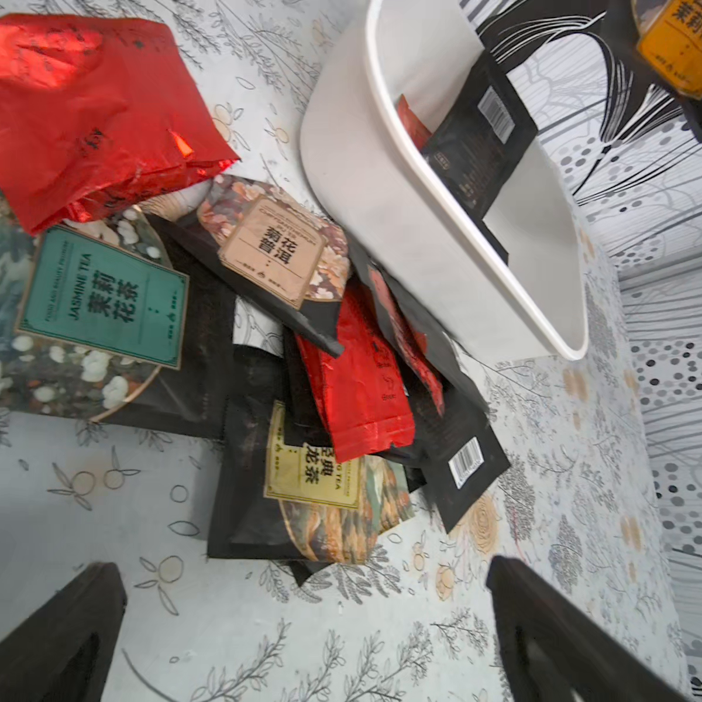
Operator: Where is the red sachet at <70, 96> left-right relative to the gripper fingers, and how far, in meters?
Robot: left 0.072m
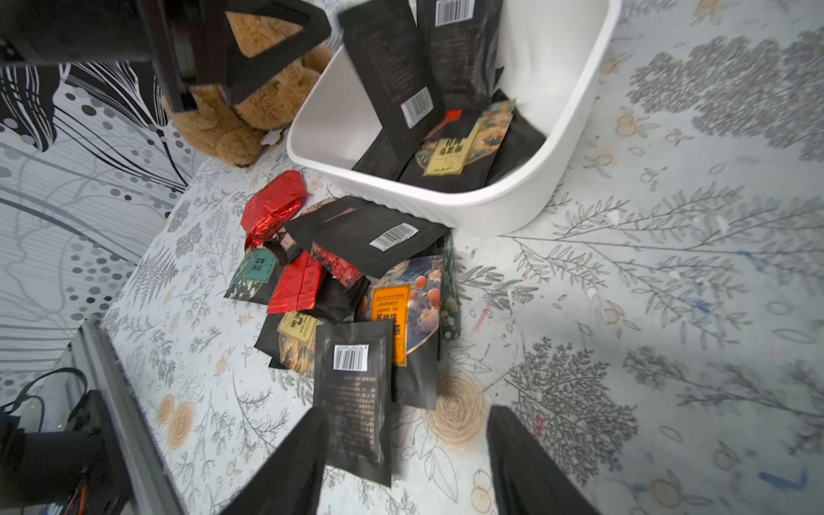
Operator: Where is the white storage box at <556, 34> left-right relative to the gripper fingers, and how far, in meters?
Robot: right 0.103m
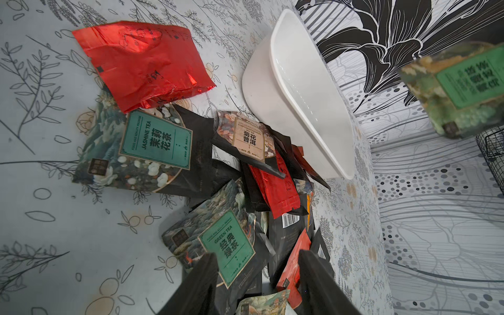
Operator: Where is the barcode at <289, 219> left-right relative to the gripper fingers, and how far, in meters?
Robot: right 0.044m
